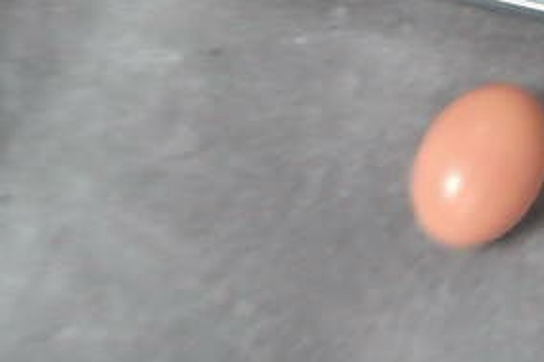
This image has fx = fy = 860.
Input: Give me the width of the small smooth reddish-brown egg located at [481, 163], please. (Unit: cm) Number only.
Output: 4.4
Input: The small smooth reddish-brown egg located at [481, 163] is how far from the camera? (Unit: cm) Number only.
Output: 28.3
